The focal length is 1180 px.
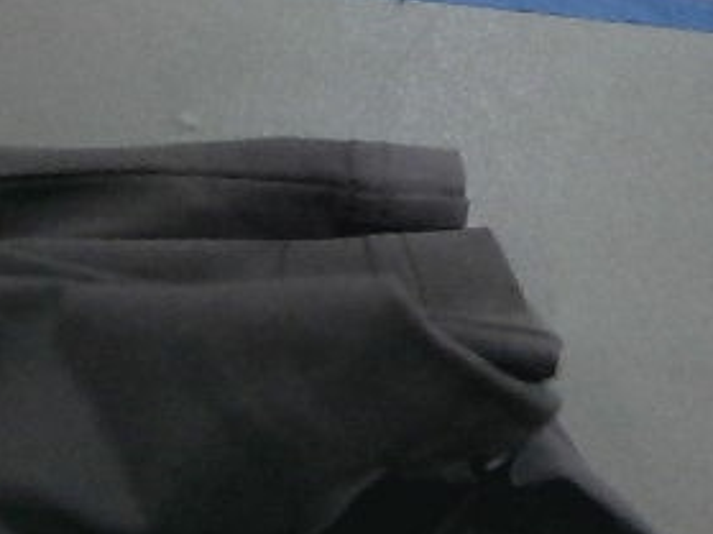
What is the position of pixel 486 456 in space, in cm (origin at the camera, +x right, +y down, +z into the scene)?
(2.2, 3.2, 20.5)

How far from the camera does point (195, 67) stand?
9.16 inches

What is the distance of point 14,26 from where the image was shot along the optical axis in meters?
0.229

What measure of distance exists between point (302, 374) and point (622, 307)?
69 mm

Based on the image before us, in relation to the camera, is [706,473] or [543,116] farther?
[543,116]

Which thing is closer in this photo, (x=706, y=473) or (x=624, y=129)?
(x=706, y=473)

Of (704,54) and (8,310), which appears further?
(704,54)

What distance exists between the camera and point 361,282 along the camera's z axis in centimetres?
19.7

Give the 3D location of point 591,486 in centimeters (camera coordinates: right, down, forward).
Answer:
(4.0, 3.7, 20.6)

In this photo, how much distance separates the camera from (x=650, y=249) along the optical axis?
0.769 feet

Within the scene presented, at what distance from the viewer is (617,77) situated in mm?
252

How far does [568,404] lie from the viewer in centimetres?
21.6

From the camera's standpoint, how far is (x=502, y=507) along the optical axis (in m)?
0.206

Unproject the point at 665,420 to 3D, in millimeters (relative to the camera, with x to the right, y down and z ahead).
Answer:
(56, 27, 219)

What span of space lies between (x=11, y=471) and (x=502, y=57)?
0.130 metres

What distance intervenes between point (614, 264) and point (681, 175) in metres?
0.028

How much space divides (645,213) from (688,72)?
1.54 inches

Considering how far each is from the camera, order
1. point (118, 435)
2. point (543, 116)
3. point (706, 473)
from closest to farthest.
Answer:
point (118, 435) → point (706, 473) → point (543, 116)

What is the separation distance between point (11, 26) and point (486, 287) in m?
0.106

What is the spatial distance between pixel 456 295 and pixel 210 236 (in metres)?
0.044

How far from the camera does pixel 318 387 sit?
0.634 ft

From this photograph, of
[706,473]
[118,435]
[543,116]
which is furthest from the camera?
[543,116]

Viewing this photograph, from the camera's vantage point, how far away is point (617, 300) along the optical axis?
228 mm
